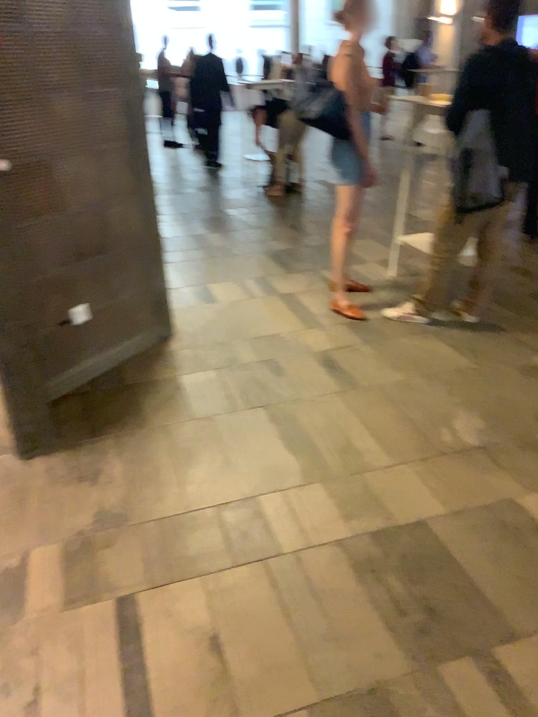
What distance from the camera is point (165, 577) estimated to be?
73.3 inches

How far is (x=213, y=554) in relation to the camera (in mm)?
1945

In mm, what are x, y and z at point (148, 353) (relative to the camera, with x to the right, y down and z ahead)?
(-670, 12, 3352)

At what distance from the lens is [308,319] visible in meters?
3.70

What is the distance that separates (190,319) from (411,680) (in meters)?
2.62

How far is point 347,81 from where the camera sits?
10.9 ft

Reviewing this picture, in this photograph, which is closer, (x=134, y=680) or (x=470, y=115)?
(x=134, y=680)

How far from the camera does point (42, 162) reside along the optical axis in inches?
100

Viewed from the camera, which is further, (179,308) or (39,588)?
(179,308)

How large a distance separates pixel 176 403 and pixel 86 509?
0.78 m

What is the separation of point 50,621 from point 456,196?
264 centimetres

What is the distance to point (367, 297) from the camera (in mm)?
3930

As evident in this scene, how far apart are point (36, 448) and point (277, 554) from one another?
3.82 ft

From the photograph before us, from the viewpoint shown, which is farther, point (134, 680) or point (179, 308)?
point (179, 308)

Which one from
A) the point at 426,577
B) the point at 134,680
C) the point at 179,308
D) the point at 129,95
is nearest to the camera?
the point at 134,680

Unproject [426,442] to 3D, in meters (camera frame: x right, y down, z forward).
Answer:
(0.66, 0.38, 2.47)

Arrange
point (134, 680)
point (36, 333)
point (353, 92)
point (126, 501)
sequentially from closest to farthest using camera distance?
point (134, 680) → point (126, 501) → point (36, 333) → point (353, 92)

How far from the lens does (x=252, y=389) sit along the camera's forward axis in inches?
116

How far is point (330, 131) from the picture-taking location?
3.58 meters

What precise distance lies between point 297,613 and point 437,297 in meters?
2.27

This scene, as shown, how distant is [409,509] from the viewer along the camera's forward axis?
211cm

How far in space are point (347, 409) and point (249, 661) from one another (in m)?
1.34

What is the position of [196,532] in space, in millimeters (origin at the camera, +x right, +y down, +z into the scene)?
(-245, 621, 2041)
